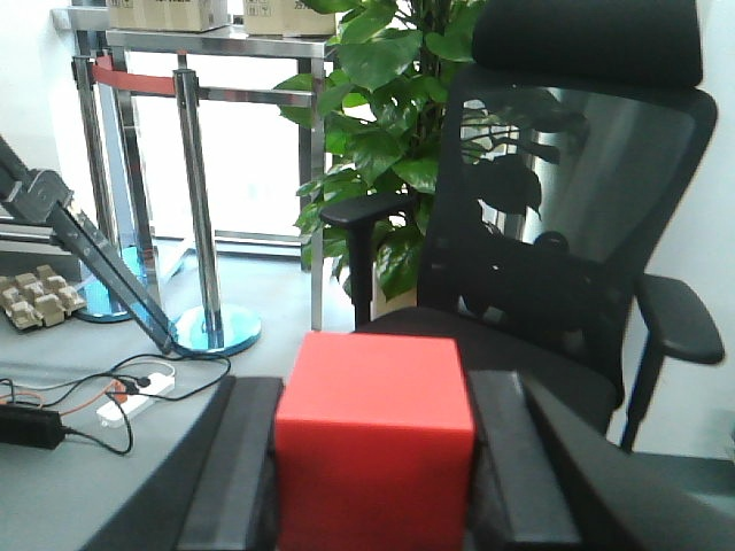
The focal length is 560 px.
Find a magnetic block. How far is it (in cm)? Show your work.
Pixel: (377, 442)
Endpoints: (275, 441), (474, 441)
Apparent size = 474 − 275 = 199 px
Real size ≈ 3.0 cm
Distance from the camera = focal length × real size ÷ apparent size = 560 × 3.0 ÷ 199 = 8.4 cm
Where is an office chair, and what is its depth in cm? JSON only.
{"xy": [550, 230], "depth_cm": 110.9}
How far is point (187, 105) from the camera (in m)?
1.55
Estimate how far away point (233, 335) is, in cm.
185.8
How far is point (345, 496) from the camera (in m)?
0.09
